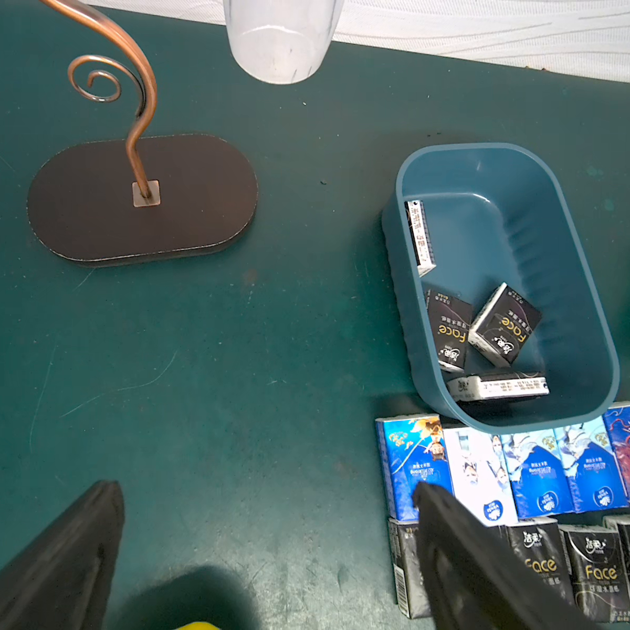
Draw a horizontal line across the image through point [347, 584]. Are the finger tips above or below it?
above
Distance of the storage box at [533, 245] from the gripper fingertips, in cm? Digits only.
37.2
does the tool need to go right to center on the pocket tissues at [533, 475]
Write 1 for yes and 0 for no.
1
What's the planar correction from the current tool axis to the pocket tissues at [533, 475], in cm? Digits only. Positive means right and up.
22.5, -16.7
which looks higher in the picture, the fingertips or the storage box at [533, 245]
the storage box at [533, 245]
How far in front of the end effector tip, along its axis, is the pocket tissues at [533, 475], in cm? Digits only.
14.3
